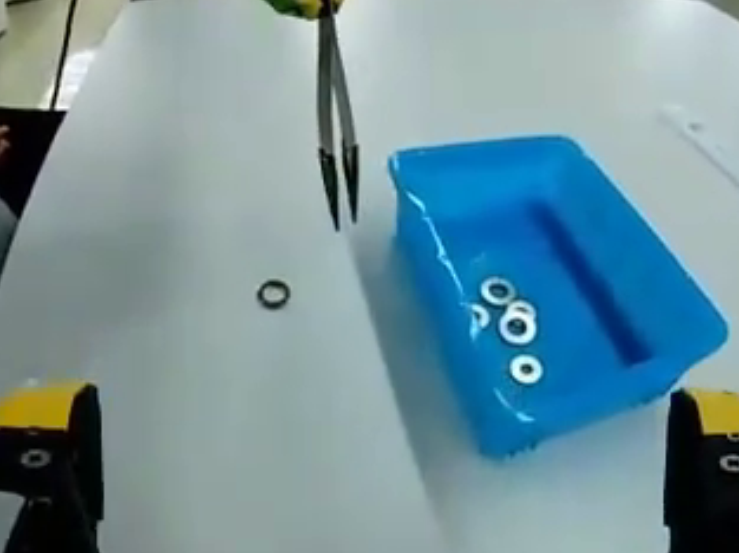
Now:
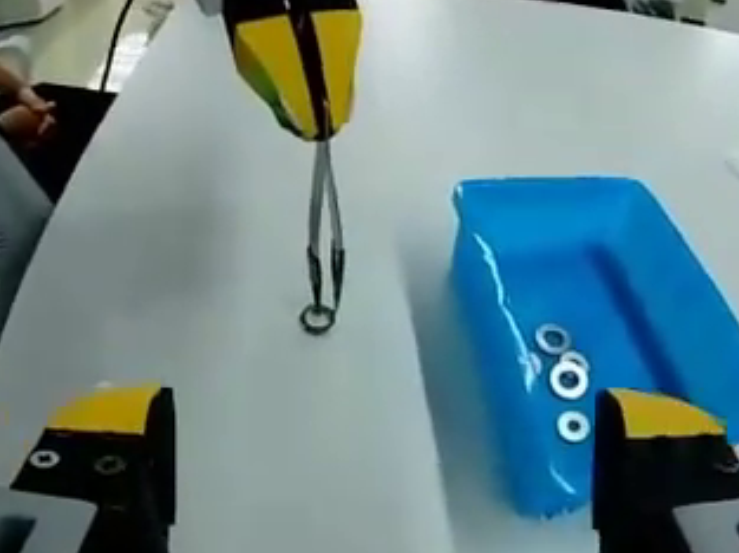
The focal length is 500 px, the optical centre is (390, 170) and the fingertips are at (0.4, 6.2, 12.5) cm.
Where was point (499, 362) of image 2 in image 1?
[447, 317]
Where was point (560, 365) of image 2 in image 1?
[507, 314]
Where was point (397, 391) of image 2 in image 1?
[355, 353]
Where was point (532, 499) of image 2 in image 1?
[493, 440]
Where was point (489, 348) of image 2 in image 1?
[437, 305]
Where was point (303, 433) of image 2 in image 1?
[269, 401]
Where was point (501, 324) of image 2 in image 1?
[446, 282]
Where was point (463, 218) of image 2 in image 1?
[402, 186]
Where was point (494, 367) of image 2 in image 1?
[443, 321]
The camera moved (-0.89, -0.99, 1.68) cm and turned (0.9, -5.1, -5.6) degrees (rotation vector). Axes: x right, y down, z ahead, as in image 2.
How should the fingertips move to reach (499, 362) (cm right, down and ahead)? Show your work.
Same point in image 1: (447, 317)
Lens distortion: too large to triangulate
Estimated depth ~ 20.0 cm
Right of the camera ~ 4.7 cm
Down from the camera ~ 8.3 cm
Offset = (right, down, depth) - fingertips = (4.7, 8.3, 20.0) - (0.4, 6.2, 12.5) = (4.3, 2.1, 7.5) cm
Between the fingers? no
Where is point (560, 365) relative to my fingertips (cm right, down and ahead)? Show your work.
Same point in image 1: (507, 314)
Lens distortion: too large to triangulate
Estimated depth ~ 22.1 cm
Right of the camera ~ 8.3 cm
Down from the camera ~ 9.5 cm
Offset = (right, down, depth) - fingertips = (8.3, 9.5, 22.1) - (0.4, 6.2, 12.5) = (7.9, 3.3, 9.6) cm
Between the fingers? no
